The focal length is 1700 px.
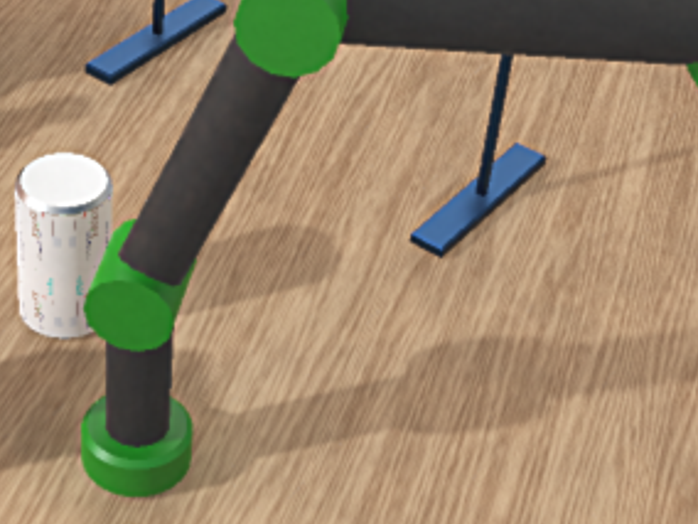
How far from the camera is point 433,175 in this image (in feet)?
4.594

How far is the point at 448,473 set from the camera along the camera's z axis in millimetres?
1151

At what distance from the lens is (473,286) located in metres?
1.300

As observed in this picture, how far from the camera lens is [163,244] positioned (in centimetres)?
97.9

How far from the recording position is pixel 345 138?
4.682ft
